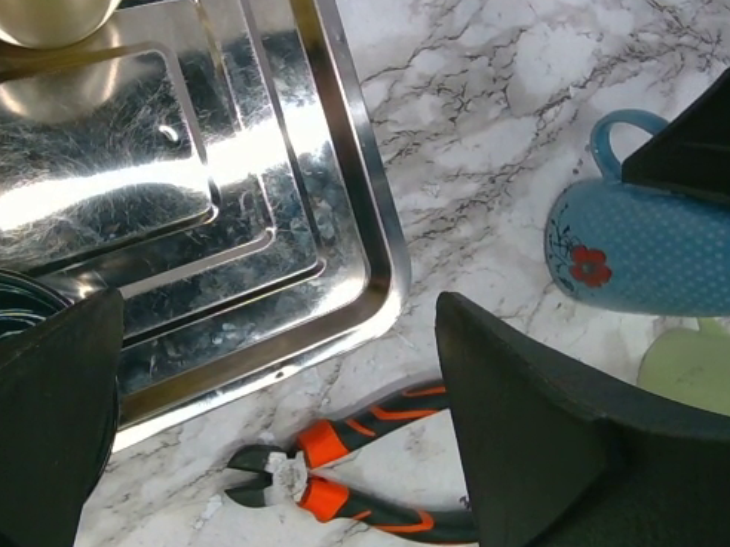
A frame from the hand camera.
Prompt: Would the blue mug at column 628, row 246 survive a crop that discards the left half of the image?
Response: Yes.

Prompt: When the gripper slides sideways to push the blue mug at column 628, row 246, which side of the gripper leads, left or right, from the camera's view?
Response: Right.

